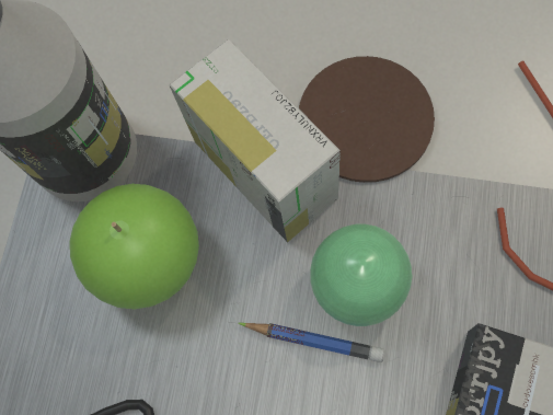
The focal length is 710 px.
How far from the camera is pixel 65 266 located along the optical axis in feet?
1.428

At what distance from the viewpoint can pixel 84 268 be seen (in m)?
0.377

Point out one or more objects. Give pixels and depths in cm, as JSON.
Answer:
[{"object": "pencil", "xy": [318, 341], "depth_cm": 40.3}, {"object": "coaster", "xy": [371, 116], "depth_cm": 44.8}, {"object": "ball", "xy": [360, 275], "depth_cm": 36.4}]

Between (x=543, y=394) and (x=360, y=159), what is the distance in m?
0.173

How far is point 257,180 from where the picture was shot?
0.361 m

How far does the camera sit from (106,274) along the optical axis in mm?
372

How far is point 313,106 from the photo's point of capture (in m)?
0.453

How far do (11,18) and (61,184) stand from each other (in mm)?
120

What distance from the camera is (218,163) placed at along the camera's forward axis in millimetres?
435

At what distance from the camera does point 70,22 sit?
492mm

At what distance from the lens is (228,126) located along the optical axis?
14.58 inches

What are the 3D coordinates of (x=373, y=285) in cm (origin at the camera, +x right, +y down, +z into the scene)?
(5.1, 4.0, 36.4)

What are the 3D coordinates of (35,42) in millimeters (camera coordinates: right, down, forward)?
(-110, -76, 330)
